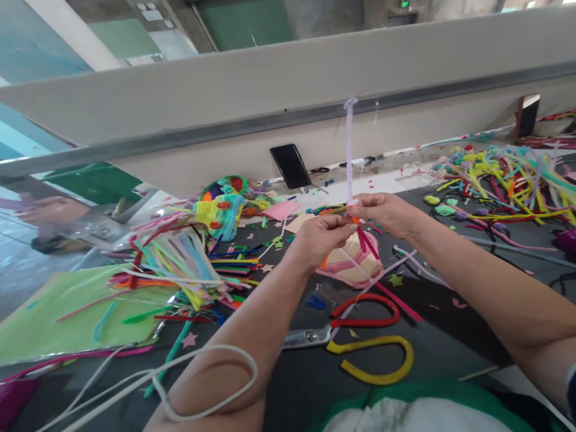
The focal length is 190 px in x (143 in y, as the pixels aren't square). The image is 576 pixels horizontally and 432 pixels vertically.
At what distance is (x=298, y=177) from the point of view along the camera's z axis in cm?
59.6

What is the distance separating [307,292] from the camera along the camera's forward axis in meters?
0.35

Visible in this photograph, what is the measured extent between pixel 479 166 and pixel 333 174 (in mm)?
432

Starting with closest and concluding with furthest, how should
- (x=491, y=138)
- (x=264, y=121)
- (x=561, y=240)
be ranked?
(x=561, y=240)
(x=264, y=121)
(x=491, y=138)

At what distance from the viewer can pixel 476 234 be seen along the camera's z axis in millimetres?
310

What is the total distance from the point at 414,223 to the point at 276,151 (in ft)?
1.58

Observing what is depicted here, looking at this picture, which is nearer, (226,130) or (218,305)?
(218,305)

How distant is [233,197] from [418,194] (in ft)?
1.62

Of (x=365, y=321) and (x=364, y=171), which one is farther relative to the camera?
(x=364, y=171)

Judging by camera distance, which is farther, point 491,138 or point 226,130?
point 491,138

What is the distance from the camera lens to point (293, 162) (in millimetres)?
579

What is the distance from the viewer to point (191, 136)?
1.643 feet

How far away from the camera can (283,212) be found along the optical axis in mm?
562

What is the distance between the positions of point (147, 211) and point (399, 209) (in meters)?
0.83

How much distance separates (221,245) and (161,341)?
0.24m

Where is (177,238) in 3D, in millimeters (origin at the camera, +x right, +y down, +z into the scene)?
(-271, 77, 584)

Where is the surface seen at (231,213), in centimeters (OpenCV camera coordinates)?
(-13.4, -0.7, 53.3)

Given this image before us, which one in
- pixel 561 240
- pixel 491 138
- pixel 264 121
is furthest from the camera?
pixel 491 138

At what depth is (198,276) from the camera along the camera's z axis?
39.7 cm

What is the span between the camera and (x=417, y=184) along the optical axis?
48.4cm

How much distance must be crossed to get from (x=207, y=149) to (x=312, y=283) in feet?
1.65

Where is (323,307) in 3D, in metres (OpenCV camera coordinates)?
(0.059, 0.202, 0.314)

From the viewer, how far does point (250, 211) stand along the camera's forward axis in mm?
579
